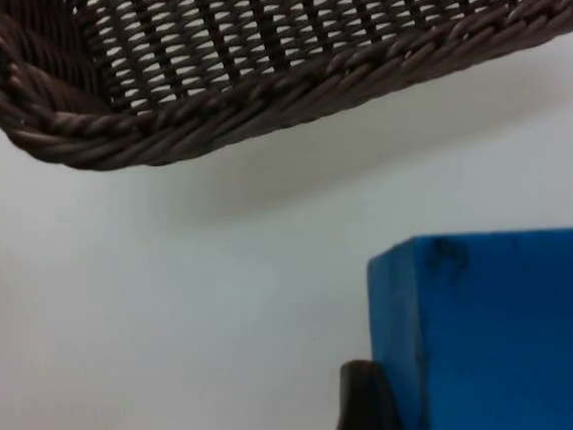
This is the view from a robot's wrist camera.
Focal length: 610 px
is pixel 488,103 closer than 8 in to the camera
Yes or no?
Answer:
No.
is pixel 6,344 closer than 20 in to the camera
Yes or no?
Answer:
Yes.
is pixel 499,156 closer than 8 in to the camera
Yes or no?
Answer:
No.
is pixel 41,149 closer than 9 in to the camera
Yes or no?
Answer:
Yes.
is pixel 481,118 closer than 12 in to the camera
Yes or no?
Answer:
No.
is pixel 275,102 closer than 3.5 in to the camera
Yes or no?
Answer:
No.
